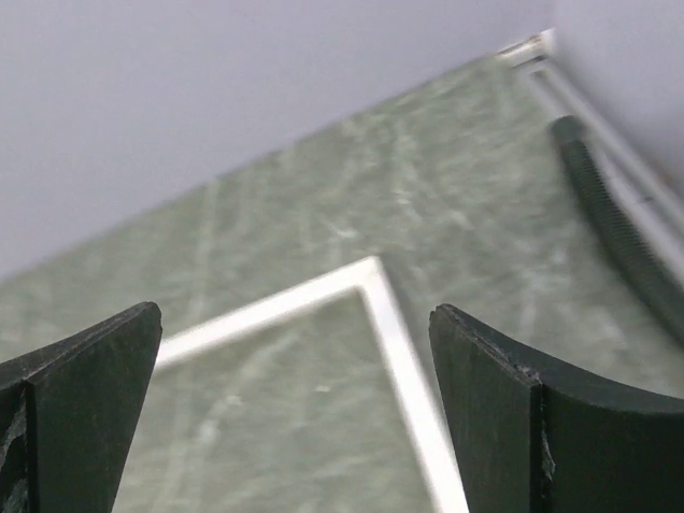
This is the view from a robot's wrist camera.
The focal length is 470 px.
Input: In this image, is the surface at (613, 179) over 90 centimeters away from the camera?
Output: No.
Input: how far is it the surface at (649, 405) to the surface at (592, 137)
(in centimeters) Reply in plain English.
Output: Going straight from the surface at (649, 405) to the surface at (592, 137) covers 40.8 centimeters.
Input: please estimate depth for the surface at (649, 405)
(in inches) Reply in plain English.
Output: The surface at (649, 405) lies at roughly 2.7 inches from the camera.
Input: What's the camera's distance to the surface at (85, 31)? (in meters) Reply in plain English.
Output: The distance between the lens and the surface at (85, 31) is 0.360 meters.
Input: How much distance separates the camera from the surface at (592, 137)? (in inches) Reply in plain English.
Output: The z-distance from the camera to the surface at (592, 137) is 16.3 inches.
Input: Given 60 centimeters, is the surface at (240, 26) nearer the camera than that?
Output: Yes.
